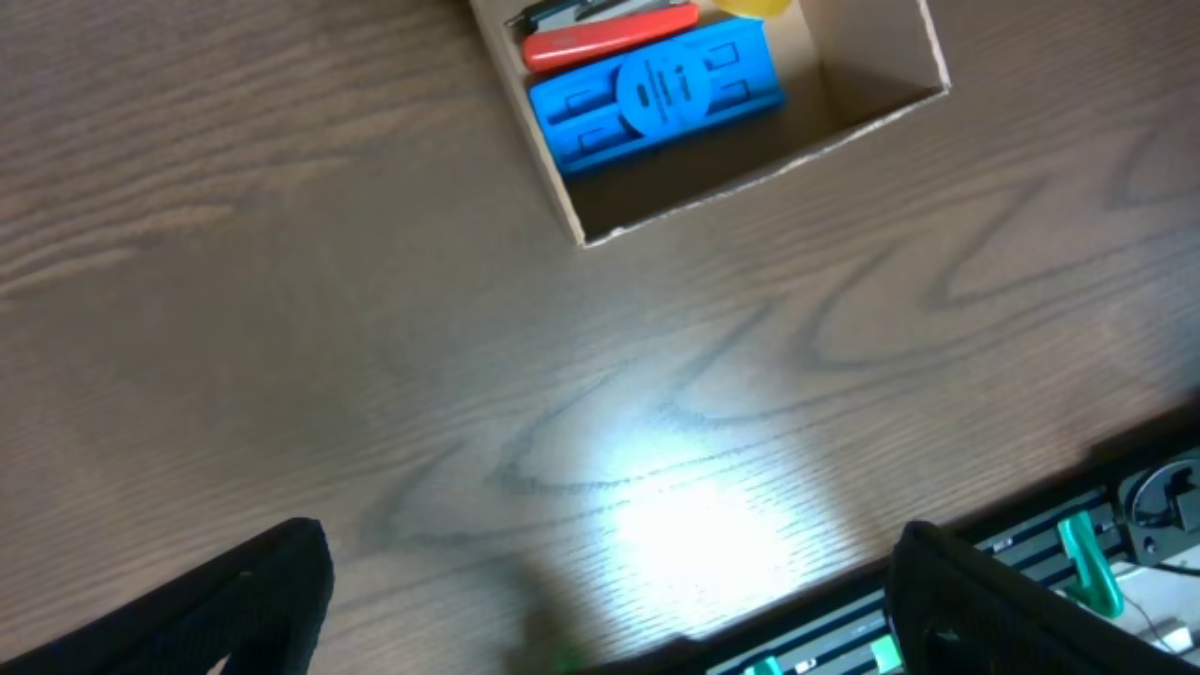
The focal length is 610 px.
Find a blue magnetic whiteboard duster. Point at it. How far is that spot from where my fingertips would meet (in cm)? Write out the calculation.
Where the fingertips would meet: pixel (598, 553), depth ≈ 9.5 cm
Blue magnetic whiteboard duster: pixel (685, 85), depth ≈ 34.0 cm
Ahead = object depth - fingertip depth = 34.0 - 9.5 = 24.5 cm
Right of the fingertips ≈ 4.6 cm
Down from the fingertips ≈ -17.5 cm
Distance = sqrt(ahead^2 + right^2 + down^2) = sqrt(24.5^2 + 4.6^2 + (-17.5)^2) = 30.5 cm
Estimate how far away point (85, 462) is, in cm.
36.5
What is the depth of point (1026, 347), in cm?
41.2
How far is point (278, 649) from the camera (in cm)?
8.4
